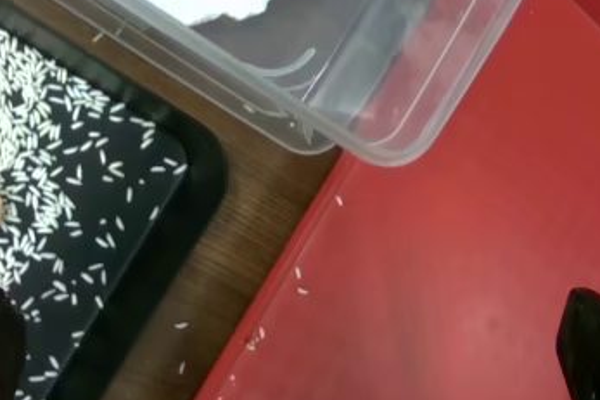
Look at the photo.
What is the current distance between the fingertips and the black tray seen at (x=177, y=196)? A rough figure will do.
Around 18 centimetres
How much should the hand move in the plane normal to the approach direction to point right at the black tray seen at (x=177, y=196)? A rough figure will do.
Left 5 centimetres and down 8 centimetres
